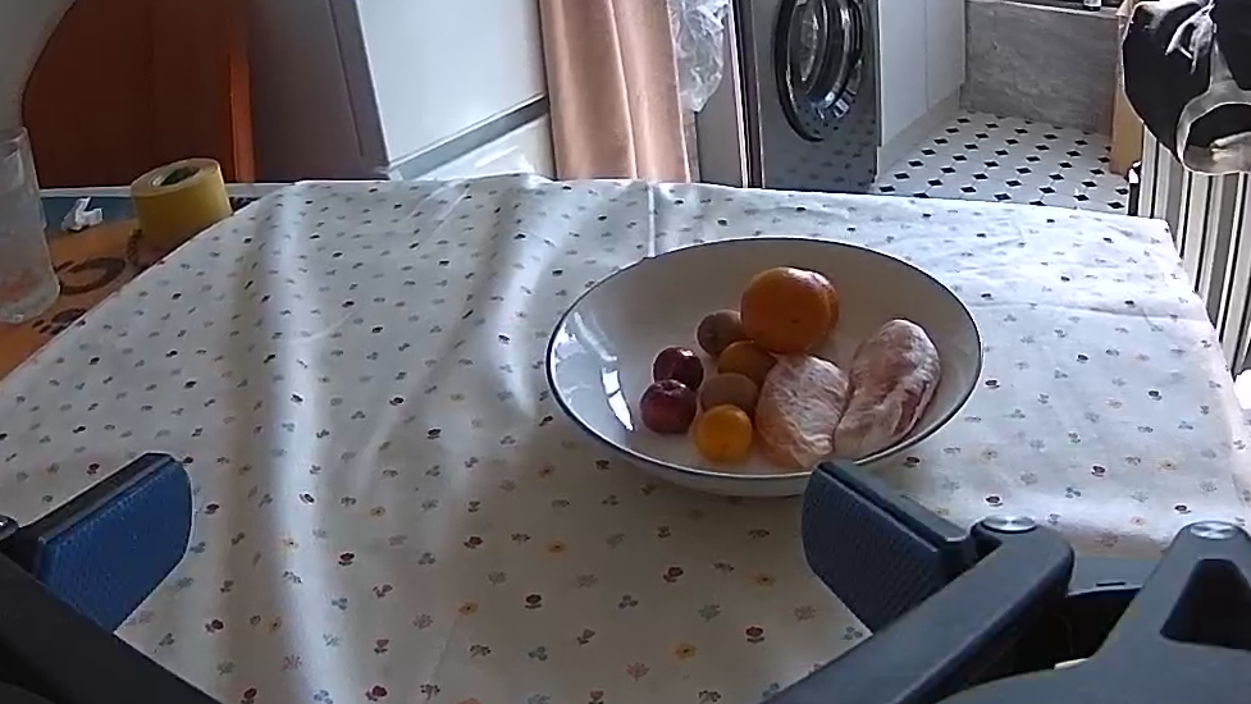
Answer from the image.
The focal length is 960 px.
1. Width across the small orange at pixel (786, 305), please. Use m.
0.047 m
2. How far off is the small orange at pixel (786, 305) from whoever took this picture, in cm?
43.3 cm
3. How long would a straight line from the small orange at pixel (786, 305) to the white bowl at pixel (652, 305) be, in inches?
3.4 in
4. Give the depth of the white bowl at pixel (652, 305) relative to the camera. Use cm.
50.2 cm
